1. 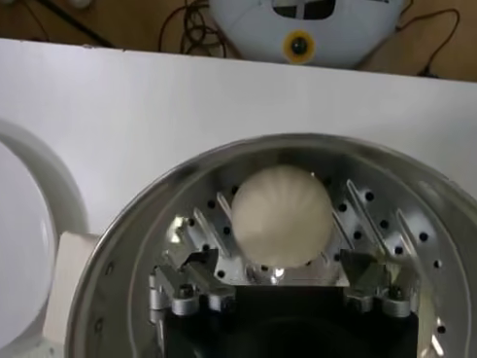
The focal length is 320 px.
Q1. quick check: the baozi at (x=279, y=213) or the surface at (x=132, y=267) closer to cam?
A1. The baozi at (x=279, y=213).

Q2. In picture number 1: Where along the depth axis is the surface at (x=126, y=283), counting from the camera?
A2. 26.4 centimeters.

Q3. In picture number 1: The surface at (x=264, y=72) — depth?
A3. 40.4 centimeters.

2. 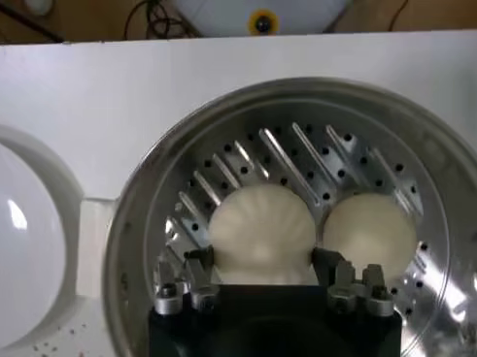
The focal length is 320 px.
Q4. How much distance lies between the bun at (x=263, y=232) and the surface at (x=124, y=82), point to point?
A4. 31.9 centimeters.

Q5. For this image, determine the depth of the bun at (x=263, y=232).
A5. 22.6 centimeters.

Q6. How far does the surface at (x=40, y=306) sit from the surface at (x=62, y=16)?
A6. 111.6 centimeters.

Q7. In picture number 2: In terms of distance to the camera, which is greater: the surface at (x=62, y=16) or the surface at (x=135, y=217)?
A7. The surface at (x=62, y=16).

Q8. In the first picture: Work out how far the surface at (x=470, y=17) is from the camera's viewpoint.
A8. 102.5 centimeters.

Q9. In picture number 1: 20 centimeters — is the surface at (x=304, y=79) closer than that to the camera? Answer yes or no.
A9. No.

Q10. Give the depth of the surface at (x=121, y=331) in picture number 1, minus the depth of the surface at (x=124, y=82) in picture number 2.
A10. -17.1 centimeters.

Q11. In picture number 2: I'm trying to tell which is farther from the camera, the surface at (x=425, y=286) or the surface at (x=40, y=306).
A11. The surface at (x=40, y=306).

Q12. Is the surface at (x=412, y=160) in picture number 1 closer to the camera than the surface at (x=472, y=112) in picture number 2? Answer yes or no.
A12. Yes.

